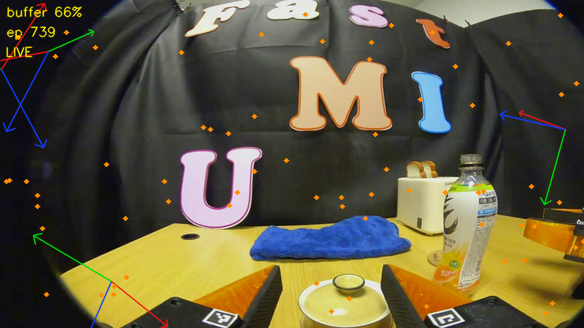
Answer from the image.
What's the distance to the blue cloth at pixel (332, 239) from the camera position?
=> Roughly 40.8 cm.
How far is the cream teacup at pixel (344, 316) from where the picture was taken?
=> Around 11.6 cm.
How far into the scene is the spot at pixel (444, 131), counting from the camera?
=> Approximately 68.4 cm.
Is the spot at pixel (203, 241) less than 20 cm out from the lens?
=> Nope.
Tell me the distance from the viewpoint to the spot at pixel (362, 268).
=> Maybe 31.5 cm.
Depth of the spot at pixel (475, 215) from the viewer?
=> Around 13.7 cm.
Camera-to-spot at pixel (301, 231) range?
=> Looks like 47.0 cm.
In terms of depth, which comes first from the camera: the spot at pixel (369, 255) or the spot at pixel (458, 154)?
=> It looks like the spot at pixel (369, 255) is nearer.
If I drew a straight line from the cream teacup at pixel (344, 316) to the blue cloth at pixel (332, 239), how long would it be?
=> I'd say 29.9 cm.
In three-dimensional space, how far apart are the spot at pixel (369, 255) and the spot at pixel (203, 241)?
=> About 43.3 cm.
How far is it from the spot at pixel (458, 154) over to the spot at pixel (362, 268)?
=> It's about 75.1 cm.
